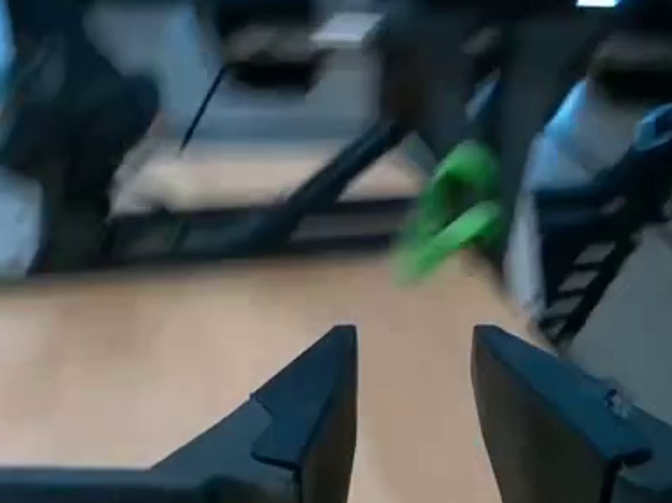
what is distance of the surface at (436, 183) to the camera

7.0 inches

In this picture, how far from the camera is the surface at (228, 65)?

8.4 inches

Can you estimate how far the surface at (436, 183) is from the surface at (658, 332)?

78.9 inches

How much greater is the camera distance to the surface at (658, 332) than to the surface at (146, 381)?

57.3 inches

